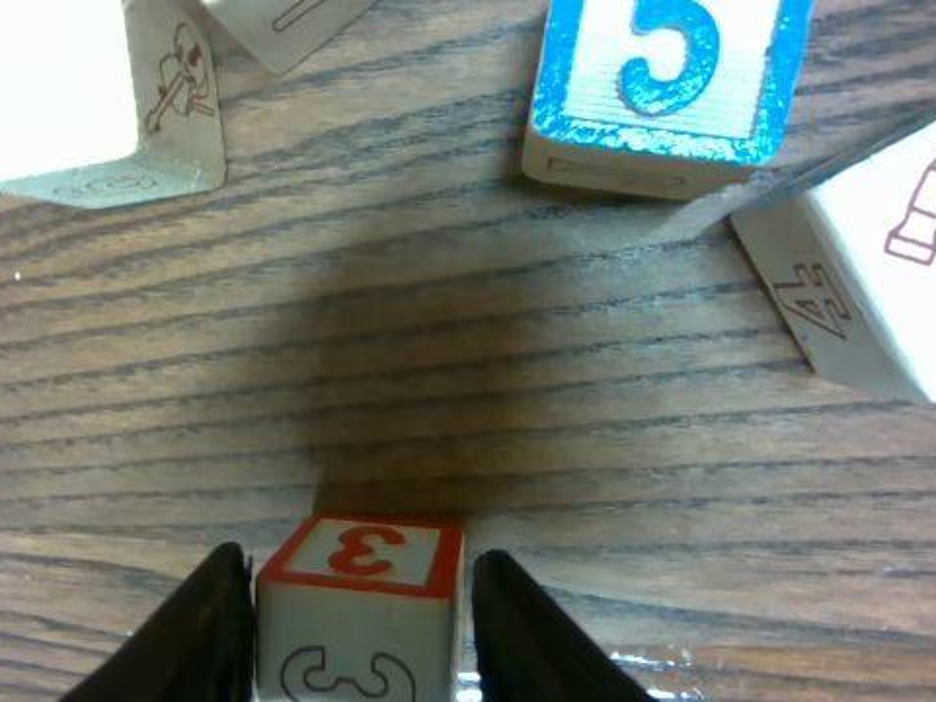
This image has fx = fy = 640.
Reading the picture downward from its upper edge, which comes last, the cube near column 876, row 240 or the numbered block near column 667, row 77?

the cube

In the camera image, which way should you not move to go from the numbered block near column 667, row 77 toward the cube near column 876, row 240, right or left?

left

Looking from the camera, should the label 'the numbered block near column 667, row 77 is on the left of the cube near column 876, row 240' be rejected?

no

